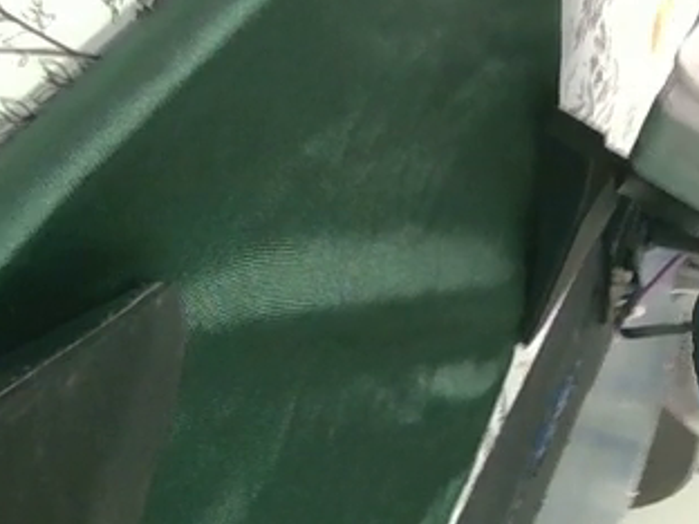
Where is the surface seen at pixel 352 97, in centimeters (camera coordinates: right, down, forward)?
(0.1, -3.5, 18.5)

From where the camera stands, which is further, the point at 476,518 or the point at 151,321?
the point at 476,518

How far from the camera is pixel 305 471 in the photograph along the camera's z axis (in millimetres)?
220

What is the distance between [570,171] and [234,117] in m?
0.18

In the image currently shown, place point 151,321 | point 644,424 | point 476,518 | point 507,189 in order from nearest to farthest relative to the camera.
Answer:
point 151,321 → point 507,189 → point 476,518 → point 644,424

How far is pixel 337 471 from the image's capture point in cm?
23.5

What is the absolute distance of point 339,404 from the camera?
0.23m

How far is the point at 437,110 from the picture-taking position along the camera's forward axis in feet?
0.74

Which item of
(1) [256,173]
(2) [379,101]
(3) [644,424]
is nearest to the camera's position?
(1) [256,173]

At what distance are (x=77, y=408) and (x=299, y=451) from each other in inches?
4.14

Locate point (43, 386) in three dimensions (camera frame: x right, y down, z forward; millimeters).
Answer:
(-35, 14, 106)

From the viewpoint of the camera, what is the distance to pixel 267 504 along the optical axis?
207mm

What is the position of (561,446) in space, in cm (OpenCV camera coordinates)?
(12.8, 11.1, 52.5)

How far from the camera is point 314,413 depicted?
216 millimetres

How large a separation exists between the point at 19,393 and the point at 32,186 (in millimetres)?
31

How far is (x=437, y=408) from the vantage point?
0.29 meters

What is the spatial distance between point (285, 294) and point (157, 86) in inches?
2.62

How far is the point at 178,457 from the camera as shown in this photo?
170 millimetres

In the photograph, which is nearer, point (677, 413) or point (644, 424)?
point (644, 424)

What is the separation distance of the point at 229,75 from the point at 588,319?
0.42 meters

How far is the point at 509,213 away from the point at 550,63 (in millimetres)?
54

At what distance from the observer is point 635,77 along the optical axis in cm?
49.2

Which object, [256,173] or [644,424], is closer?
[256,173]
